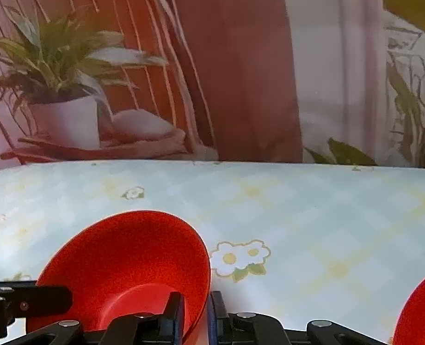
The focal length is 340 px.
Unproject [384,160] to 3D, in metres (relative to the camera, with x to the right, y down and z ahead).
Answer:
(0.196, -0.019, 0.362)

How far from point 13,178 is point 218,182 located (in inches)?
12.29

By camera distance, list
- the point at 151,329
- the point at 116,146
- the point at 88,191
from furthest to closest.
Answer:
the point at 116,146
the point at 88,191
the point at 151,329

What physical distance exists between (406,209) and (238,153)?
23.4 cm

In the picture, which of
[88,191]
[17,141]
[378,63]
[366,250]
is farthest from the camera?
[17,141]

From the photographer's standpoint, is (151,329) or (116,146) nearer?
(151,329)

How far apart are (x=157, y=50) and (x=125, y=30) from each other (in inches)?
1.77

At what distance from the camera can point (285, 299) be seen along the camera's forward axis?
0.211 m

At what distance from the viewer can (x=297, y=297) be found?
21.0 cm

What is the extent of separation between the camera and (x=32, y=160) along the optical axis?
58.4 cm

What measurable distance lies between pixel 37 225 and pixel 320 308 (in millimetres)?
291

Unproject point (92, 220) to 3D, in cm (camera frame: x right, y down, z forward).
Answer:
(-11.7, 4.5, 32.1)

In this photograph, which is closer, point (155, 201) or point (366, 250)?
point (366, 250)

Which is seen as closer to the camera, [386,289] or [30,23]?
[386,289]

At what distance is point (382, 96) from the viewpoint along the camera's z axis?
0.319m

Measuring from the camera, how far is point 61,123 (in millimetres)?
489

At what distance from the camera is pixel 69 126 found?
0.488m

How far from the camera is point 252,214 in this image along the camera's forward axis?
0.283 meters

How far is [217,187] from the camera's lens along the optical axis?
1.057 feet

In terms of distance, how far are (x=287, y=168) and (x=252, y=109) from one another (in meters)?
0.093

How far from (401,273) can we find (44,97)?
49.7 cm

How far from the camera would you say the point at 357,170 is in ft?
1.025

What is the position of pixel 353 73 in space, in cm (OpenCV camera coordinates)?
(13.9, -10.3, 31.7)
